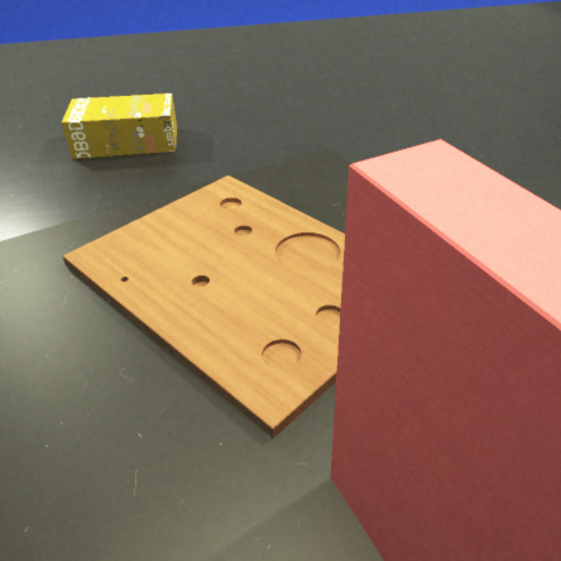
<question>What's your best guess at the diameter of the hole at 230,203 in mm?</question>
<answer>18 mm</answer>
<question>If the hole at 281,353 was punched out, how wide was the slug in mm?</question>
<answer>23 mm</answer>
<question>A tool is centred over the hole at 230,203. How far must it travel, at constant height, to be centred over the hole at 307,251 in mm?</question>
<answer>90 mm</answer>
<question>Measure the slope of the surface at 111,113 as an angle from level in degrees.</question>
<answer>1 degree</answer>
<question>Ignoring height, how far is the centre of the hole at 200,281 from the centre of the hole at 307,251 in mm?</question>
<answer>80 mm</answer>
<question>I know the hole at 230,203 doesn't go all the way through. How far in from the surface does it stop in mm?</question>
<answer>4 mm</answer>
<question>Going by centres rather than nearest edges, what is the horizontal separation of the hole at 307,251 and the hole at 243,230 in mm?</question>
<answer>55 mm</answer>
